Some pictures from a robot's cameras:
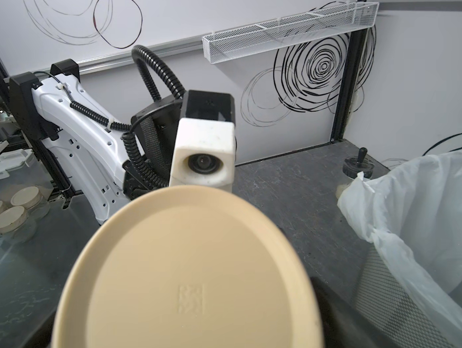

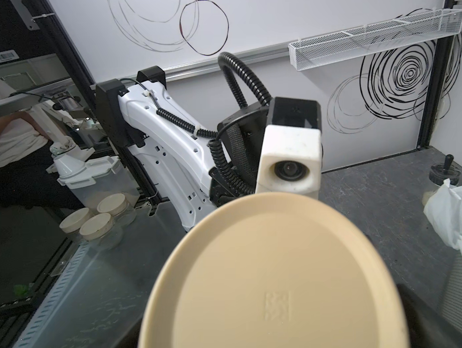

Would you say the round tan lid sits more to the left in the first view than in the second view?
yes
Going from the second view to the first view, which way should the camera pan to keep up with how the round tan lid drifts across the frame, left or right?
left
